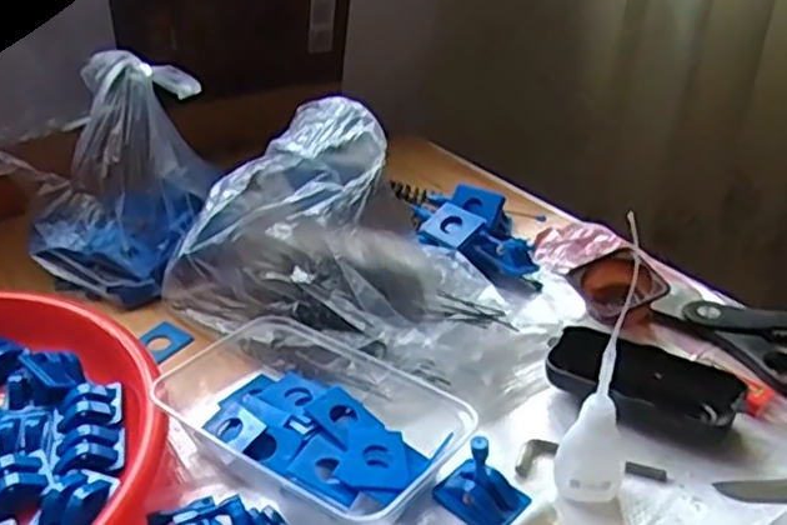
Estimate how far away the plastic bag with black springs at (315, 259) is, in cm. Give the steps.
Endpoints: (244, 162), (449, 387)
True span: about 21.1 cm
Span in pixels = sqrt((449 - 244)^2 + (387 - 162)^2) = 304 px
Focal length: about 780 px
Depth = focal length * true span / span in pixels = 780 * 21.1 / 304 = 54.1 cm
